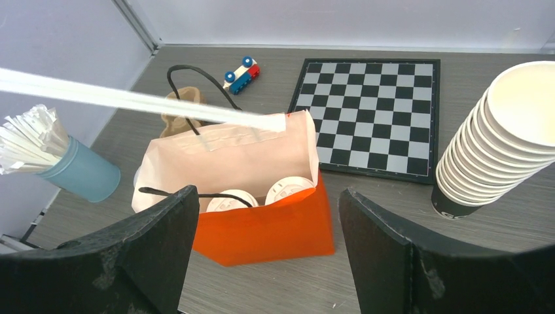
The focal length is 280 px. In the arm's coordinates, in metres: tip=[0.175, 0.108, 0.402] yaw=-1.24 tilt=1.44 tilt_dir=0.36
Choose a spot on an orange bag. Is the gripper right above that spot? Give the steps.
Orange bag: pixel (235, 157)
Where the gripper would land: (330, 292)
Error right in the picture ≈ -0.107 m
Error up in the picture ≈ 0.167 m
Picture right, in the arm's axes = (cos(yaw), sin(yaw)) = (cos(-1.24), sin(-1.24)) = (0.325, -0.946)
Picture up, in the arm's axes = (-sin(yaw), cos(yaw)) = (0.946, 0.325)
Move = error right × picture right + error up × picture up = -0.107 × (0.325, -0.946) + 0.167 × (0.946, 0.325) = (0.123, 0.155) m
Target = tip + move = (0.175, 0.108) + (0.123, 0.155) = (0.298, 0.263) m
Length of the move = √(0.123² + 0.155²) = 0.198 m
Lined up (within 0.02 m)? 0.198 ≥ 0.02, so no
